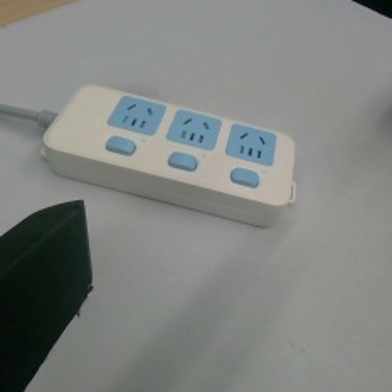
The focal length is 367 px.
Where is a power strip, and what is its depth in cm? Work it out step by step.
Location: (174, 152)
Edges: (53, 123), (295, 186)
Apparent size = √((295 - 53)² + (186 - 123)²) = 250 px
Actual size ≈ 16.8 cm
Distance = focal length × actual size / apparent size = 367 × 16.8 / 250 = 24.7 cm
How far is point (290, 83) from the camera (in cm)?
36.8
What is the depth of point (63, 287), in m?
0.077
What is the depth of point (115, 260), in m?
0.223
